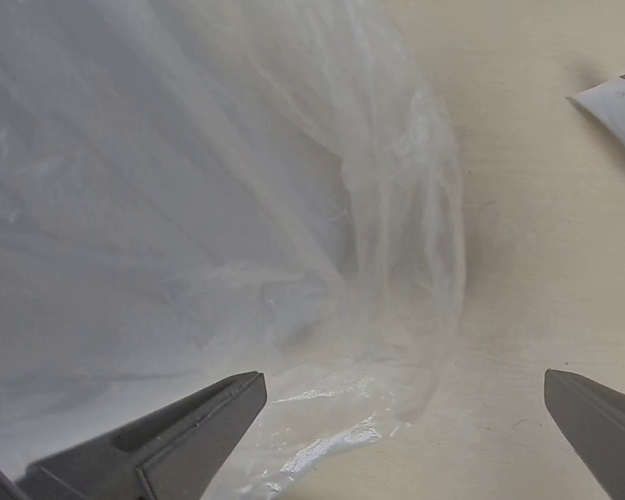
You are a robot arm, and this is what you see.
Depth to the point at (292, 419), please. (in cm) 23.5 centimeters.
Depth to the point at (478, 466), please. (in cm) 17.0 centimeters.
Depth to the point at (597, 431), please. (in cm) 4.9 centimeters.
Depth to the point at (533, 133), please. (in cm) 17.1 centimeters.
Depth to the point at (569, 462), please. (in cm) 14.0 centimeters.
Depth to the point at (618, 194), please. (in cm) 13.9 centimeters.
